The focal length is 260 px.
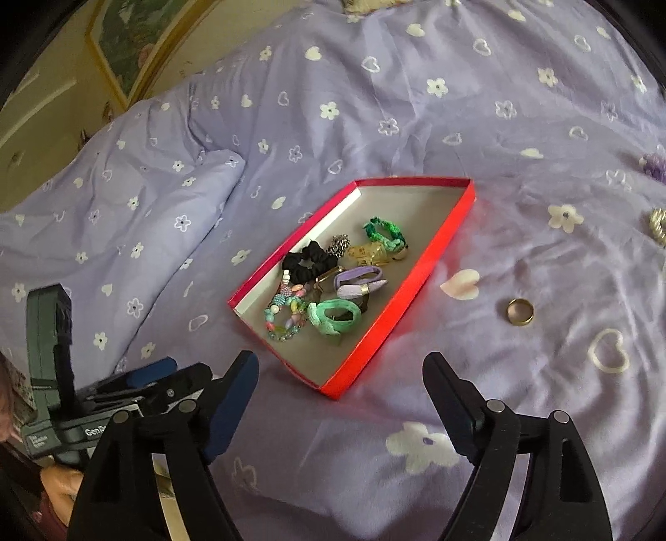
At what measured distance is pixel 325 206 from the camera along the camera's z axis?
38.4 cm

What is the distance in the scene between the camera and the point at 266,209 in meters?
0.526

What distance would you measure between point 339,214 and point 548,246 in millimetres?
304

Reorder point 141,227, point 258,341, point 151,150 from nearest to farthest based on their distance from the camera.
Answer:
point 258,341 → point 141,227 → point 151,150

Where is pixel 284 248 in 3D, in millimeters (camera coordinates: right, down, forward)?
(-76, -53, 358)

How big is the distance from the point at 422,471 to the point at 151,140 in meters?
1.051

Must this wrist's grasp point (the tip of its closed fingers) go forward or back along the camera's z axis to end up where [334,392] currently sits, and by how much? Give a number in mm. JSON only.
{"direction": "forward", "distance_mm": 48}

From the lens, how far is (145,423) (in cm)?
5.8

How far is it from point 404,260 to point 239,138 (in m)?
0.665

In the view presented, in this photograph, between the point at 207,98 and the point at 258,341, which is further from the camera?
the point at 207,98

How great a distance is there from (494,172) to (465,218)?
0.102 meters

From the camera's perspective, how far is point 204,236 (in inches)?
24.09

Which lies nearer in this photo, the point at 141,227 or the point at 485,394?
the point at 485,394

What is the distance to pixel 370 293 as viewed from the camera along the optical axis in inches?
9.83

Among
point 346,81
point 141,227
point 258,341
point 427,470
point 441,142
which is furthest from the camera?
point 141,227

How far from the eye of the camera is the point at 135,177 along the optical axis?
0.562 metres

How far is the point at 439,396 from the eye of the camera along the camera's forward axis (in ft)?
0.291

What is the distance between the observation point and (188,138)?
2.220ft

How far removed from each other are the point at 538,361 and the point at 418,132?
1.459 feet

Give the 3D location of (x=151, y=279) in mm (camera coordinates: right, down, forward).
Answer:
(-444, -14, 492)

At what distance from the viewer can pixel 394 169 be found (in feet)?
1.324

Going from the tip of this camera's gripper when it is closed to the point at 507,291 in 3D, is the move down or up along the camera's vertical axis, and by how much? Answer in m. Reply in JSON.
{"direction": "up", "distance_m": 0.032}

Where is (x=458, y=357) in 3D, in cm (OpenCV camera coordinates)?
(8.3, 5.0, 15.8)

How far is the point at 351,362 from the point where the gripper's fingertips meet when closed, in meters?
0.054

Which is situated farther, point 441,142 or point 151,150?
point 151,150

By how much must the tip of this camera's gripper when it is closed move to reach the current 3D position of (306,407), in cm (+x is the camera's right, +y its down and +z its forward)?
(-2.4, 5.2, 4.0)

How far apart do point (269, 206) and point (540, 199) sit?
0.499m
